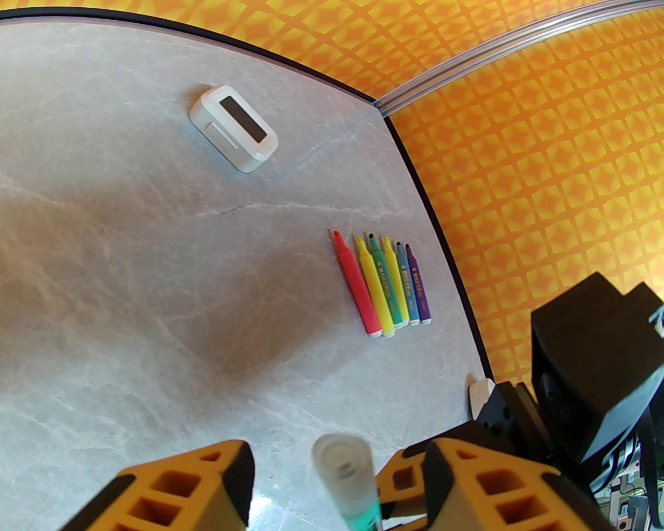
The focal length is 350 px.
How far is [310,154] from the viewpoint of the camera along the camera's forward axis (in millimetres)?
407

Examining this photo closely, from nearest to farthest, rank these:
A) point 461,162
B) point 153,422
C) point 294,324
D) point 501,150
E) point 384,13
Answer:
point 153,422, point 294,324, point 384,13, point 501,150, point 461,162

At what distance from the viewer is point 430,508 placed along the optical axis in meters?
0.079

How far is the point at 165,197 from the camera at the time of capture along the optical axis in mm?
234

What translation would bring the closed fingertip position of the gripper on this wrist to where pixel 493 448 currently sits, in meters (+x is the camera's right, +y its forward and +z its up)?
(0.076, 0.035, -0.028)

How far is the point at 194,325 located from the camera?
0.224 metres

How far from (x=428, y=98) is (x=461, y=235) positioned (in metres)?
0.323

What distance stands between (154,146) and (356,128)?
393mm

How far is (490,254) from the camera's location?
69.6 cm

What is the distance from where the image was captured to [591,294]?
83 millimetres

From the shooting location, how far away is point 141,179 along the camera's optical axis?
22.1 centimetres

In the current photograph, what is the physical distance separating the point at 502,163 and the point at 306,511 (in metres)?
0.704

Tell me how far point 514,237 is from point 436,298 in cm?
26.1

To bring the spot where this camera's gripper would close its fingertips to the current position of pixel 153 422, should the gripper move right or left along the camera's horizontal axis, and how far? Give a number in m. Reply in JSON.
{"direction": "left", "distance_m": 0.102}

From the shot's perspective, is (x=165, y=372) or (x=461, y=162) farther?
(x=461, y=162)

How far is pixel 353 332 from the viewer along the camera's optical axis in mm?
360

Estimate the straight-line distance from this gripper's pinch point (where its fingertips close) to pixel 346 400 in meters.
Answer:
0.236

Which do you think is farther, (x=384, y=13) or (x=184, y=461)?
(x=384, y=13)

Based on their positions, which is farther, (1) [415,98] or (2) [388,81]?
(1) [415,98]

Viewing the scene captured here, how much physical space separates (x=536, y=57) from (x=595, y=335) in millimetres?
766

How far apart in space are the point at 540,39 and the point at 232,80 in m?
0.656

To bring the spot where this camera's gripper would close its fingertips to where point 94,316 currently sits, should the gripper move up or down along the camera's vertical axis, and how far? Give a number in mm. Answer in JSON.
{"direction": "up", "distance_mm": 24}

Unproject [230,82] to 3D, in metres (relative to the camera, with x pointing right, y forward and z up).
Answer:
(-0.113, 0.333, 0.222)

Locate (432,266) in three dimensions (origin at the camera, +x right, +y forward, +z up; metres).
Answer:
(0.177, 0.594, 0.023)

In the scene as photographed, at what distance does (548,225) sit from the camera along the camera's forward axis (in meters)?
0.613

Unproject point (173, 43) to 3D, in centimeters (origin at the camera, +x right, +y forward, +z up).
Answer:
(-17.2, 27.8, 25.7)

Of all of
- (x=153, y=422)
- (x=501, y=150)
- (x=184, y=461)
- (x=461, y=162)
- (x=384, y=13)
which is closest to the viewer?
(x=184, y=461)
